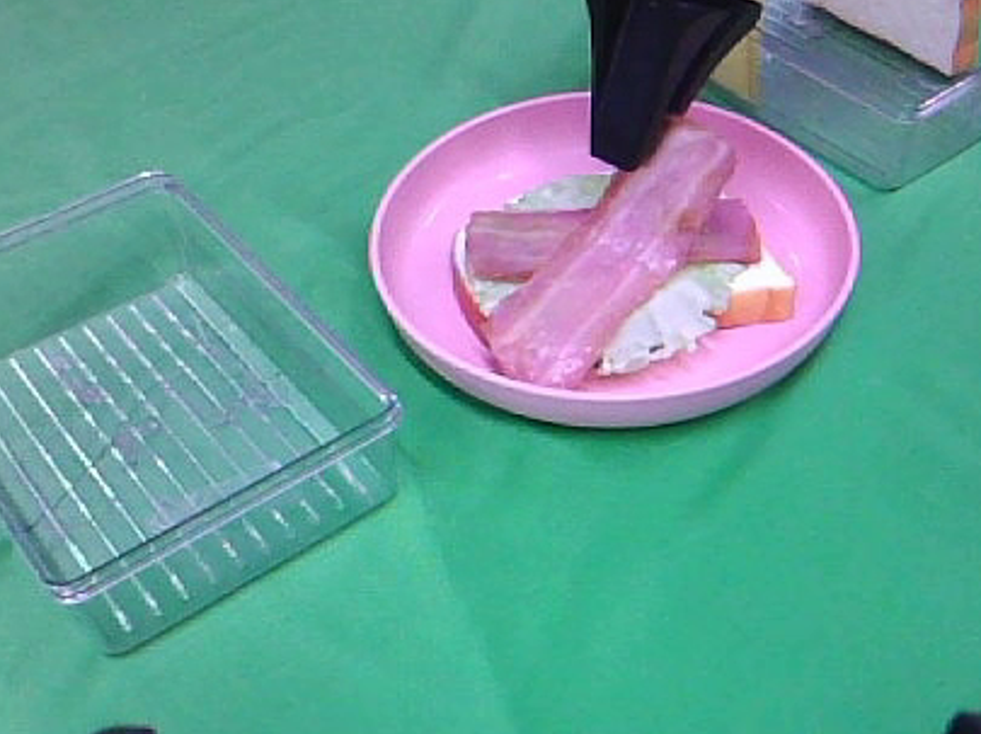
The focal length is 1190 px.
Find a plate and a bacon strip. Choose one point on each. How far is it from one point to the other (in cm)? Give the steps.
Plate: pixel (495, 156), depth ≈ 57.5 cm
Bacon strip: pixel (548, 330), depth ≈ 48.6 cm
Difference in the image plane ≈ 9.9 cm
Depth difference = 57.5 - 48.6 = 8.9 cm
Total distance = √(difference in the image plane² + depth difference²) = √(9.9² + 8.9²) = 13.3 cm
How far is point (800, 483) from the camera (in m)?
0.466
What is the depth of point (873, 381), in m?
0.501
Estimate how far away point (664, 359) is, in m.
0.499
